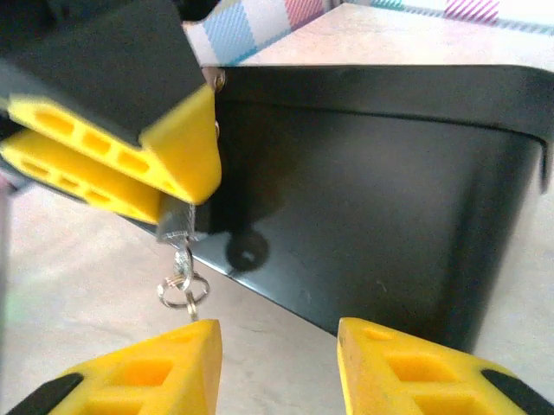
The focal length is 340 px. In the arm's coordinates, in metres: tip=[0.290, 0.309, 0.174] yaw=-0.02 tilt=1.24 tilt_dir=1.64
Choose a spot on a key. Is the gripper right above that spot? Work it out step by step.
Key: at (180, 257)
Spot straight below the gripper: below the picture
Gap right in the picture ≈ -0.041 m
Gap up in the picture ≈ 0.040 m
Picture right, in the arm's axes = (cos(yaw), sin(yaw)) = (cos(-0.02), sin(-0.02)) = (1.000, -0.020)
Picture up, in the arm's axes = (-sin(yaw), cos(yaw)) = (0.020, 1.000)
Move = gap right × picture right + gap up × picture up = -0.041 × (1.000, -0.020) + 0.040 × (0.020, 1.000) = (-0.040, 0.041) m
Target = tip + move = (0.290, 0.309) + (-0.040, 0.041) = (0.250, 0.350) m
Length of the move = √((-0.040)² + 0.041²) = 0.057 m
Lined up (within 0.02 m)? 0.057 ≥ 0.02, so no
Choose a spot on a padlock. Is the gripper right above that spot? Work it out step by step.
Padlock: at (177, 222)
Spot straight below the gripper: below the picture
Gap right in the picture ≈ -0.039 m
Gap up in the picture ≈ 0.049 m
Picture right, in the arm's axes = (cos(yaw), sin(yaw)) = (cos(-0.02), sin(-0.02)) = (1.000, -0.020)
Picture up, in the arm's axes = (-sin(yaw), cos(yaw)) = (0.020, 1.000)
Move = gap right × picture right + gap up × picture up = -0.039 × (1.000, -0.020) + 0.049 × (0.020, 1.000) = (-0.038, 0.050) m
Target = tip + move = (0.290, 0.309) + (-0.038, 0.050) = (0.252, 0.359) m
Length of the move = √((-0.038)² + 0.050²) = 0.063 m
Lined up (within 0.02 m)? 0.063 ≥ 0.02, so no
